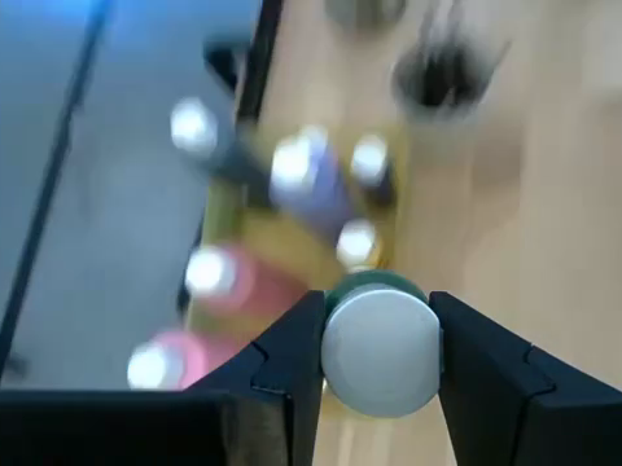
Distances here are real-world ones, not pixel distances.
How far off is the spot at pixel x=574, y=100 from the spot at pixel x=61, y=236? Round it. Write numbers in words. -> six feet
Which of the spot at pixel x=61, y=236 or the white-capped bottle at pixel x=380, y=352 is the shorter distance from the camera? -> the white-capped bottle at pixel x=380, y=352
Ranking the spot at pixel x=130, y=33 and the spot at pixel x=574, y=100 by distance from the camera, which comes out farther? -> the spot at pixel x=130, y=33
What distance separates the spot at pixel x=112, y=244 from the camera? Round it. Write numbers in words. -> five feet
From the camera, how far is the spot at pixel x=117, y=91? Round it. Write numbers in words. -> six feet
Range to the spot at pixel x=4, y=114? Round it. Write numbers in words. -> six feet
